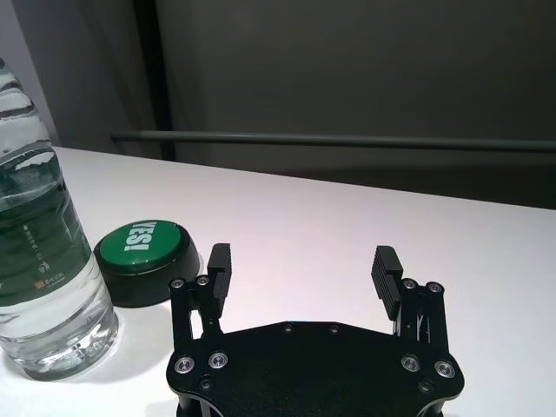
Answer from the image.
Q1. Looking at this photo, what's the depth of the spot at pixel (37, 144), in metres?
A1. Roughly 0.154m.

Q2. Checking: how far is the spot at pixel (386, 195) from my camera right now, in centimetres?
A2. Approximately 40.1cm.

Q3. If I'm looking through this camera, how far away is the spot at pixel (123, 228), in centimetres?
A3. That's 27.5cm.

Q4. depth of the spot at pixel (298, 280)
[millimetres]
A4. I'd say 281mm.

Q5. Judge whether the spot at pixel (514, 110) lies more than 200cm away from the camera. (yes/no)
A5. No.

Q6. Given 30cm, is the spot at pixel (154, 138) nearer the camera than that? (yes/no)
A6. No.

